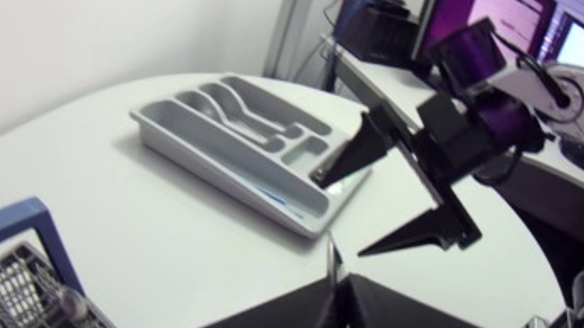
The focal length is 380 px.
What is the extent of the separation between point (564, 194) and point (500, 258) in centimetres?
179.6

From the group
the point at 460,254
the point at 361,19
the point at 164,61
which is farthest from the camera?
the point at 361,19

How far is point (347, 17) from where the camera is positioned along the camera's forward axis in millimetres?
1359

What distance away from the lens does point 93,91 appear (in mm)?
735

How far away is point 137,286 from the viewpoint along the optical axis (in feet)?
1.27

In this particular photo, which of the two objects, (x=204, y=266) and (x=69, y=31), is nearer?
(x=204, y=266)

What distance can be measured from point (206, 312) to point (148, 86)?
22.42 inches

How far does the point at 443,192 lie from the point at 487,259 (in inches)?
13.94

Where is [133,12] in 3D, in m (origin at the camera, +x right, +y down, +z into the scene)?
(-0.351, -0.329, 0.736)

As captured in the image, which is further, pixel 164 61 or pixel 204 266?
pixel 164 61

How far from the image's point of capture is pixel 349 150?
35.2 cm

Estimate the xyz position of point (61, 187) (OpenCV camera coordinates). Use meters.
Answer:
(-0.334, 0.028, 0.477)

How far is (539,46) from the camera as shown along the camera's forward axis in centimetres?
134.8

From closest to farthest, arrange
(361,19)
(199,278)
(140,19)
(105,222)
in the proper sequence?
(199,278), (105,222), (140,19), (361,19)

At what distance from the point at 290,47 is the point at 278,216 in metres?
0.60

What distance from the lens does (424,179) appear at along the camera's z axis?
0.32m

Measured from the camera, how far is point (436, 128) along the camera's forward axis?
271mm

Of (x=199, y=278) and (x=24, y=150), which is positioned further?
(x=24, y=150)

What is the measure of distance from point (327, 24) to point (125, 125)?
129.1 cm

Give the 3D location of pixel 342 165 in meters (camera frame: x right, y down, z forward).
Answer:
(0.047, 0.001, 0.356)

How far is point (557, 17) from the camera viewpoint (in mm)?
1381

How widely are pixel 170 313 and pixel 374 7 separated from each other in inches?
49.67

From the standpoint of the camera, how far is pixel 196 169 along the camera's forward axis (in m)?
0.56
